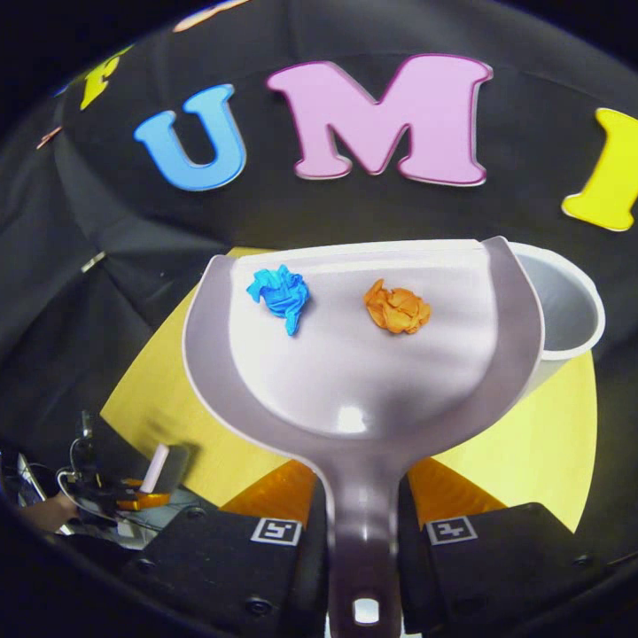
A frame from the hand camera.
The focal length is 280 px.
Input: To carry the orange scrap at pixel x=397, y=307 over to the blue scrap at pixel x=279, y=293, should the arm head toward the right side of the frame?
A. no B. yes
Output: A
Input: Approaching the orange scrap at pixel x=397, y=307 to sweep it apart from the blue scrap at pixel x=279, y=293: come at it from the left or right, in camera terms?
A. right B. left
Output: B
